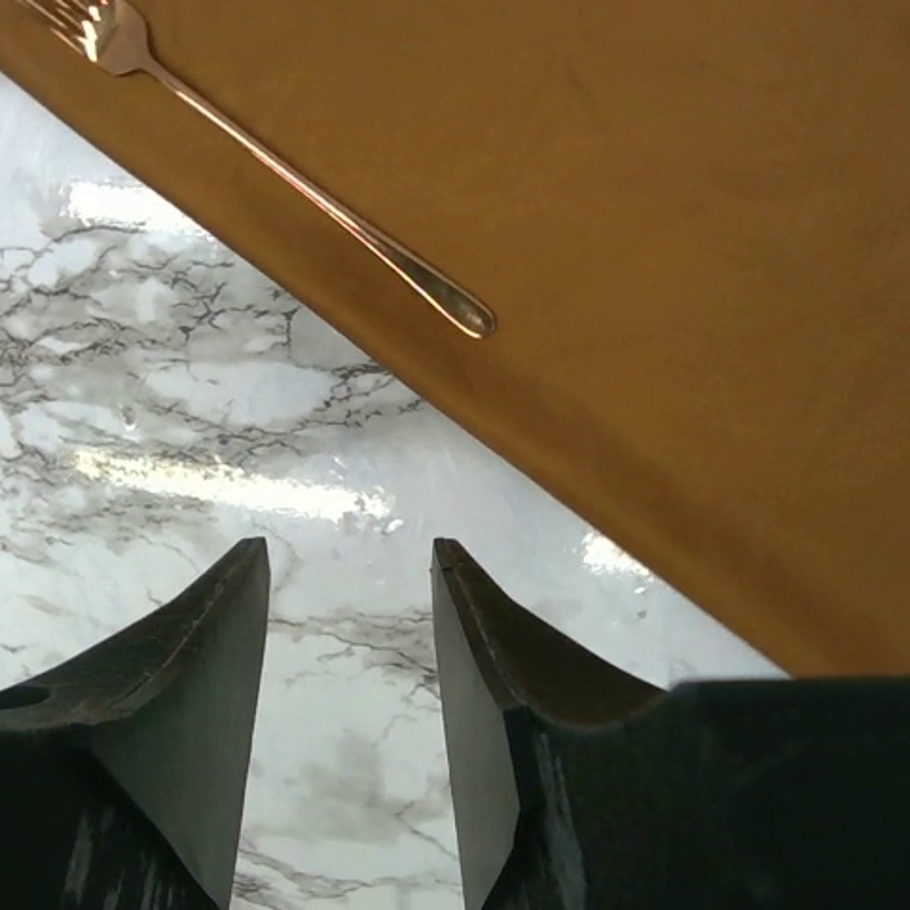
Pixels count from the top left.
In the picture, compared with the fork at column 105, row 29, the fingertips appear lower.
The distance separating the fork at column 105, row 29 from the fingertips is 223 millimeters.
